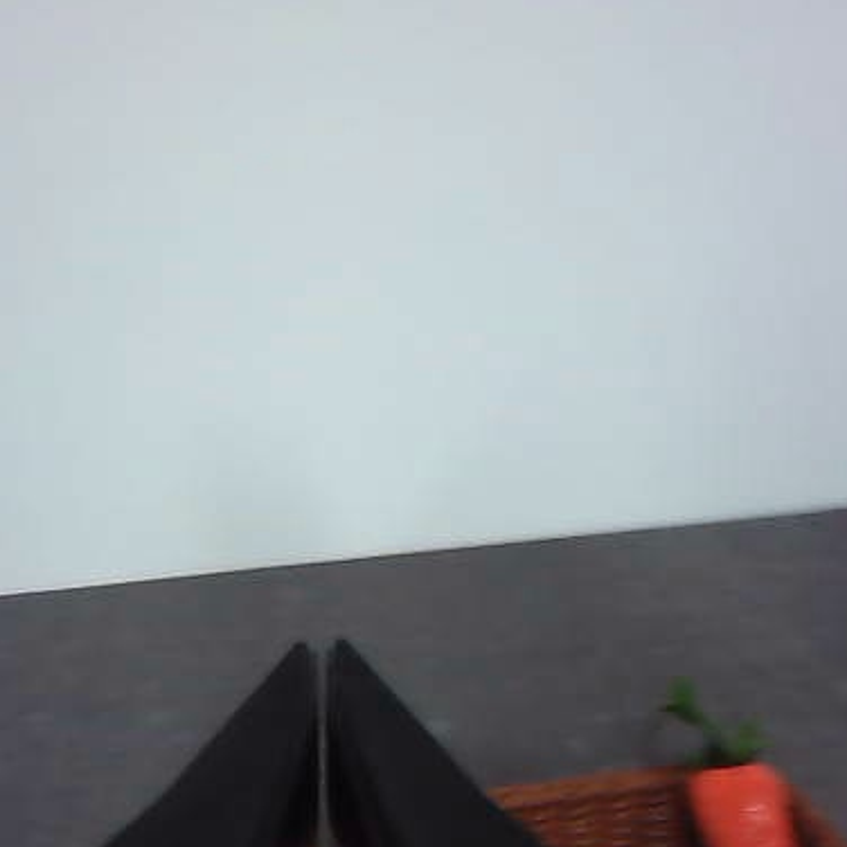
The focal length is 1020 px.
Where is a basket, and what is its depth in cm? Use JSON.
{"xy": [625, 818], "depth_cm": 49.1}
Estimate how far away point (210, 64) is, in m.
0.66
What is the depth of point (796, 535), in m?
0.81
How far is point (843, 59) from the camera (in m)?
0.70
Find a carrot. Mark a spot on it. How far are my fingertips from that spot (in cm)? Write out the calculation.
Where the fingertips would meet: pixel (331, 670), depth ≈ 12.3 cm
Carrot: pixel (739, 796), depth ≈ 45.7 cm
Ahead = object depth − fingertip depth = 45.7 − 12.3 = 33.4 cm
Right of the fingertips ≈ 18.4 cm
Down from the fingertips ≈ 13.6 cm
Total distance = √(ahead² + right² + down²) = √(33.4² + 18.4² + 13.6²) = 40.5 cm
